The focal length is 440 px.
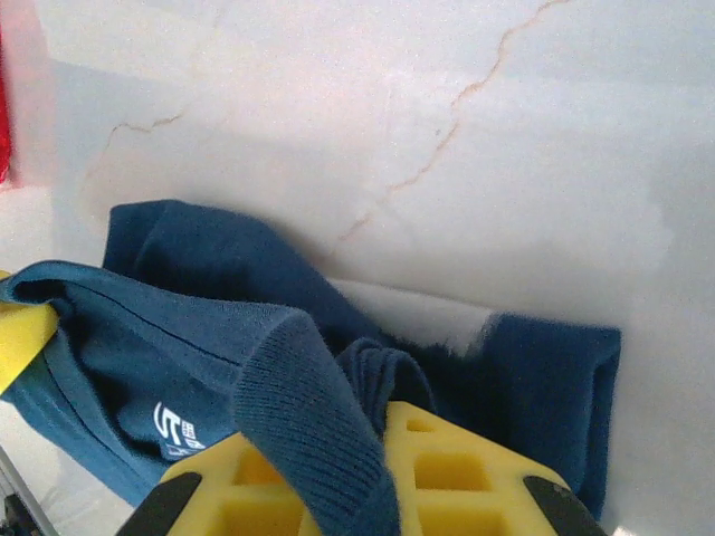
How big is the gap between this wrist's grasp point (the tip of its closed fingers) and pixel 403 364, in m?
0.016

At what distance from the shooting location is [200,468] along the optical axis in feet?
0.212

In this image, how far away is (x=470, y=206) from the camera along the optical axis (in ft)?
0.438

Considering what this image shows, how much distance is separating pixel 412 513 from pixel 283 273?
113mm

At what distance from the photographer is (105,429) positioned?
165mm

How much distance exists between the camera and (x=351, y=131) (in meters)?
0.157

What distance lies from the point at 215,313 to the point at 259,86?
0.108m

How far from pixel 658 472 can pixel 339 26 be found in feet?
0.548

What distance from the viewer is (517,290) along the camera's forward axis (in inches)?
5.05

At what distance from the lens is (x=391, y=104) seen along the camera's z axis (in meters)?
0.145

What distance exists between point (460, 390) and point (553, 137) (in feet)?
0.257

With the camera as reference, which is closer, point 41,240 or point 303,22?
point 303,22

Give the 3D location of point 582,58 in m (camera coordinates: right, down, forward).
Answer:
(0.058, -0.053, 0.110)

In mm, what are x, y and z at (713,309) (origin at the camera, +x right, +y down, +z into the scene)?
(83, 10, 101)

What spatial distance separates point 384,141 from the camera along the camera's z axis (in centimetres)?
14.9

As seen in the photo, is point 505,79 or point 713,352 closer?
point 713,352

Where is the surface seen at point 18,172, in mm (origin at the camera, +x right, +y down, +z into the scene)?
(-286, -81, 369)

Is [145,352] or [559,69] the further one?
[145,352]

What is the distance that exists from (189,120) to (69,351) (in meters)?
0.118

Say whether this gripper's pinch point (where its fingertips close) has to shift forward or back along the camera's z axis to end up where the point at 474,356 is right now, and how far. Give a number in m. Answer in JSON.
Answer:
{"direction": "forward", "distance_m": 0.042}

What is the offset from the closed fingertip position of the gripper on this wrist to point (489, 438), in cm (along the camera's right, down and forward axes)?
(3.8, 1.6, 3.3)

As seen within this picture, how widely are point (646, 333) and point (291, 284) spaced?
0.351ft

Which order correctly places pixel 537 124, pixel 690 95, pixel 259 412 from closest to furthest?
pixel 259 412, pixel 690 95, pixel 537 124

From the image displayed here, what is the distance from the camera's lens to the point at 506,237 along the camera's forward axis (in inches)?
5.06

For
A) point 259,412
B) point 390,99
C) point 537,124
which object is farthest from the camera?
point 390,99

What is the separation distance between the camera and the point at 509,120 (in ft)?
0.405

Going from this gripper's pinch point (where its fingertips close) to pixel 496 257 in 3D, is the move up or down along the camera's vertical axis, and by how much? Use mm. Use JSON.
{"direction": "up", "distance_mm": 37}
